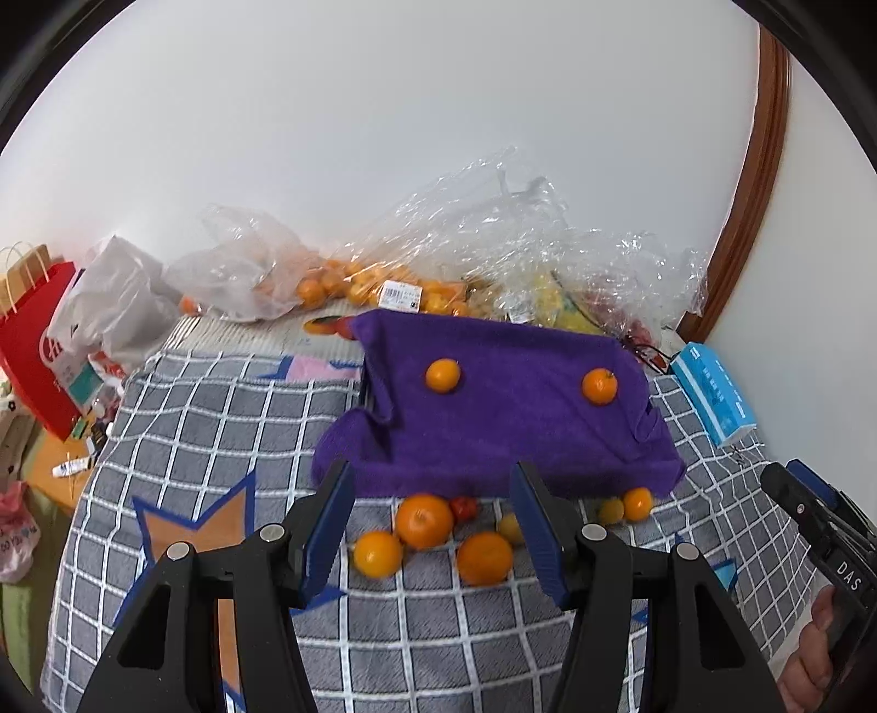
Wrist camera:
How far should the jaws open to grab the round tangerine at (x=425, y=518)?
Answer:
4.2 cm
